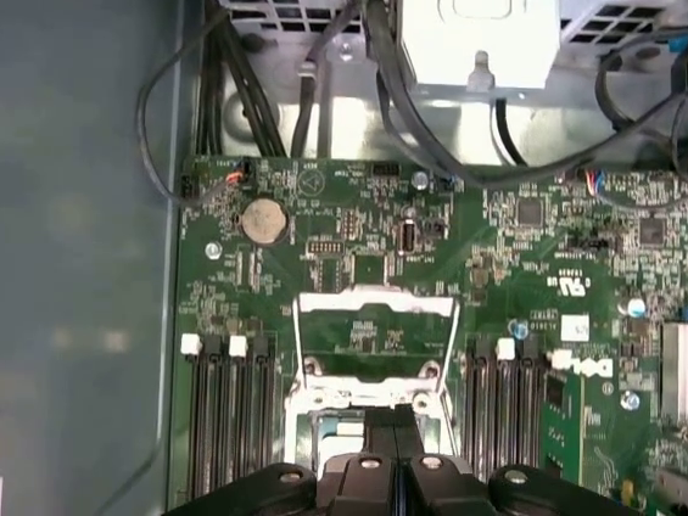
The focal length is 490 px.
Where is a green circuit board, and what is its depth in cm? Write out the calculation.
Position in the image: (540, 259)
Opposite edges: (175, 331), (660, 335)
Span in pixels = √((660 − 175)² + (335 − 331)²) = 485 px
Physical span ≈ 22.5 cm
Depth = focal length × physical span ÷ span in pixels = 490 × 22.5 ÷ 485 = 22.7 cm
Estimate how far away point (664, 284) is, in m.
0.224
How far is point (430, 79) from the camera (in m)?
0.145
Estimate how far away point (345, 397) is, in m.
0.215
